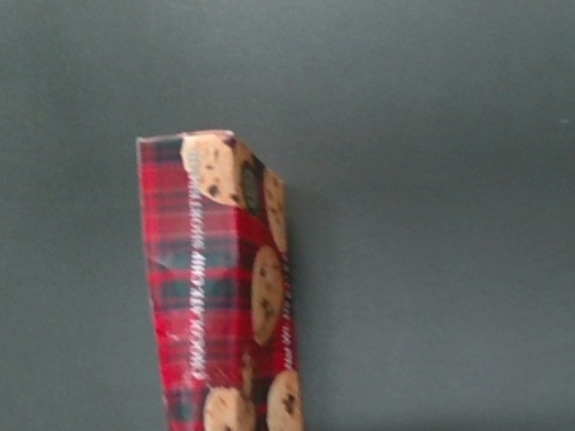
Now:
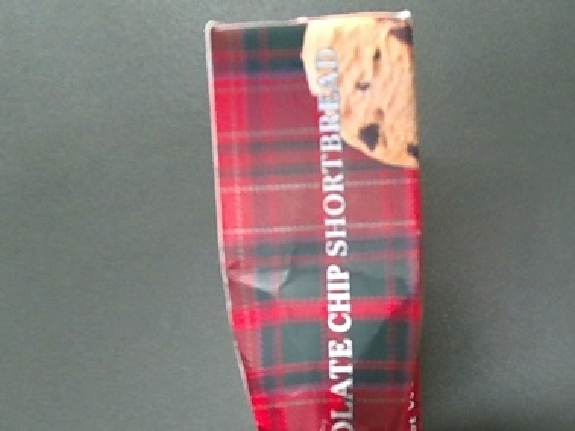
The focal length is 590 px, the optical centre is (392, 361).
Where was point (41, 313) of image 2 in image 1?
[68, 247]
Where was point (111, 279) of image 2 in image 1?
[114, 233]
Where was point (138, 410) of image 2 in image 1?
[123, 314]
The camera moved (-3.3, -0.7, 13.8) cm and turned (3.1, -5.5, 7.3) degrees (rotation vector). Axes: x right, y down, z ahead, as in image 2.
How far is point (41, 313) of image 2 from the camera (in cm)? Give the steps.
Match in image 1: (68, 247)
Lens distortion: small
Without the rotation = (68, 247) rotated by (-3.1, 5.5, -7.3) degrees = (131, 320)
Shift in x = 131 - 41 = 90 px
Pixels from centre = 131 - 392 = -261 px
Depth = (focal length * move right - pixels from centre * move ahead) / shift = (590 * (-3.3) - (-261) * 13.8) / 90 = (-1947 - (-3601.8)) / 90 = 1654.8 / 90 = 18.4 cm
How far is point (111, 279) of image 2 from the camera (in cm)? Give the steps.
Match in image 1: (114, 233)
Lens distortion: small
Without the rotation = (114, 233) rotated by (-3.1, 5.5, -7.3) degrees = (171, 301)
Shift in x = 171 - 111 = 60 px
Pixels from centre = 171 - 392 = -221 px
Depth = (focal length * move right - pixels from centre * move ahead) / shift = (590 * (-3.3) - (-221) * 13.8) / 60 = (-1947 - (-3049.8)) / 60 = 1102.8 / 60 = 18.4 cm
